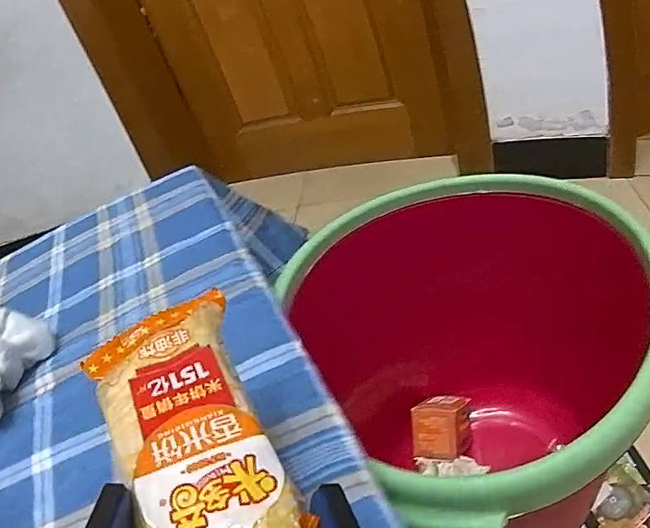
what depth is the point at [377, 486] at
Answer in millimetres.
183 millimetres from the camera.
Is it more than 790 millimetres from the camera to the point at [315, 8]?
yes
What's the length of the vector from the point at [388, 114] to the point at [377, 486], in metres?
Close to 1.470 metres.
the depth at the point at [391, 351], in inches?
About 17.0 inches from the camera.
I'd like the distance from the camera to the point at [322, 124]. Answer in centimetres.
Roughly 158.2 centimetres from the viewpoint.
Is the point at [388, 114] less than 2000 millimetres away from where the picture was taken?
yes
